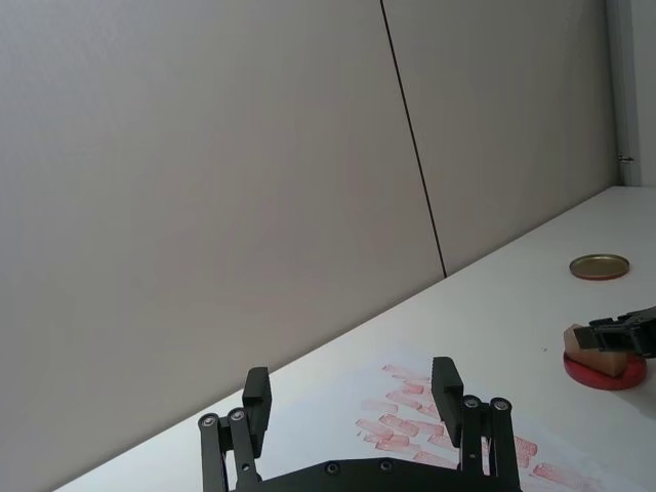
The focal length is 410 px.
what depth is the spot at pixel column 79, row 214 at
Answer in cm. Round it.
39cm.
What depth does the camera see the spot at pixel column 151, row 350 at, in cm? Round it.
It's about 43cm away.
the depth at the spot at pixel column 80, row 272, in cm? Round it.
Looks like 39cm.
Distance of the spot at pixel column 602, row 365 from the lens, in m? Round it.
It's roughly 0.34m from the lens.
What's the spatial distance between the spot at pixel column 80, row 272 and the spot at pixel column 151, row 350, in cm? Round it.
Straight line: 11cm.
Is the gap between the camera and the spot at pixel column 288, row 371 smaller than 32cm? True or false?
false
